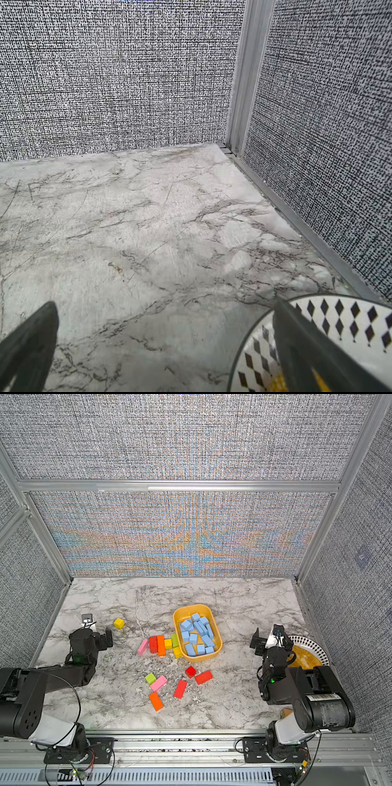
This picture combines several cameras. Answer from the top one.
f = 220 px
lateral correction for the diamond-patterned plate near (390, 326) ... Right.
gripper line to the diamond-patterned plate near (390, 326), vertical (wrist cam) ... Down by 0.077 m.
